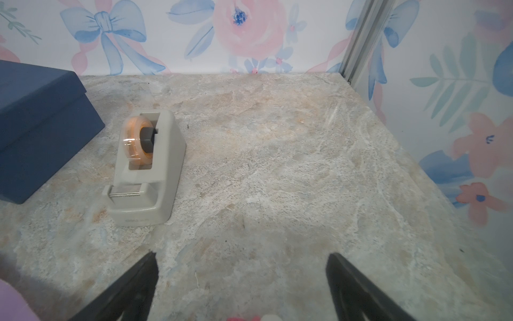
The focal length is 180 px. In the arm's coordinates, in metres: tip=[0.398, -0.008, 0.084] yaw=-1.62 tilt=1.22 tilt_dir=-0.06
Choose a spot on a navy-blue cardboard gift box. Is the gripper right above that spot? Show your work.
Navy-blue cardboard gift box: at (50, 121)
Where the gripper would land: (243, 292)
Gap right in the picture ≈ -0.221 m
Gap up in the picture ≈ 0.139 m
Picture right, in the arm's axes = (cos(yaw), sin(yaw)) = (cos(-1.62), sin(-1.62)) = (-0.049, -0.999)
Picture up, in the arm's axes = (-sin(yaw), cos(yaw)) = (0.999, -0.049)
Move = gap right × picture right + gap up × picture up = -0.221 × (-0.049, -0.999) + 0.139 × (0.999, -0.049) = (0.150, 0.214) m
Target = tip + move = (0.398, -0.008) + (0.150, 0.214) = (0.548, 0.206) m
Length of the move = √(0.150² + 0.214²) = 0.261 m
Lined up (within 0.02 m)? 0.261 ≥ 0.02, so no
